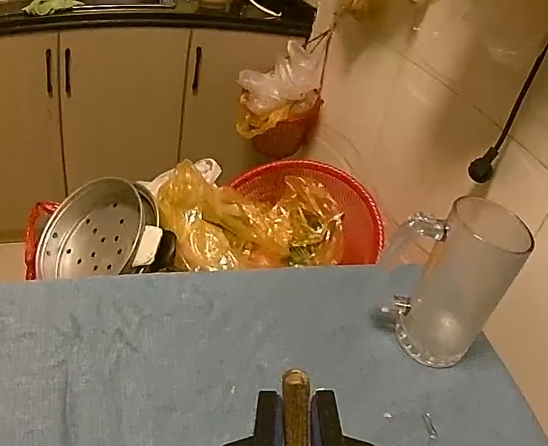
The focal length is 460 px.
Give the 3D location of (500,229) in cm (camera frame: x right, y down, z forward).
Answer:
(19.6, 0.1, 36.1)

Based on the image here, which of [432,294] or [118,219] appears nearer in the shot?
[432,294]

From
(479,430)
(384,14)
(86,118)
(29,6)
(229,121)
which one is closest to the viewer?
(479,430)

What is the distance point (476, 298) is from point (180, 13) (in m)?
1.100

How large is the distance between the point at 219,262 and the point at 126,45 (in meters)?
0.770

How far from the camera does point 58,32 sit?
1.054 meters

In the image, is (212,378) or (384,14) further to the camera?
(384,14)

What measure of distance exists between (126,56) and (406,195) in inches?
33.23

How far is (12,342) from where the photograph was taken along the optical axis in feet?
1.094

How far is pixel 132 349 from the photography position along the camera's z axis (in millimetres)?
356

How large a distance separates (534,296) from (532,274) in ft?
0.095

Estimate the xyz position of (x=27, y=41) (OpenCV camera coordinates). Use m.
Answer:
(-0.661, -0.515, 1.036)

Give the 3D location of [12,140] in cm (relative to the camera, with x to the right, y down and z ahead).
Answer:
(-78.3, -27.3, 119.9)

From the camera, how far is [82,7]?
3.615ft

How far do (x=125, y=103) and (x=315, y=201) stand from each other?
704 mm

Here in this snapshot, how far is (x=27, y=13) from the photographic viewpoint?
1.031m

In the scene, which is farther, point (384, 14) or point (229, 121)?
point (229, 121)

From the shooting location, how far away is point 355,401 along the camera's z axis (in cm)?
35.5

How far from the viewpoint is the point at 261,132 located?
1.138 meters

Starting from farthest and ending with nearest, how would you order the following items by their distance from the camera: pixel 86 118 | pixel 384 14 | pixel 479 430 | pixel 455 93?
pixel 86 118
pixel 384 14
pixel 455 93
pixel 479 430

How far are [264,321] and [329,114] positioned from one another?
0.836 metres

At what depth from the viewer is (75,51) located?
1102 mm

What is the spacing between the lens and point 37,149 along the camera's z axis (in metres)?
1.244
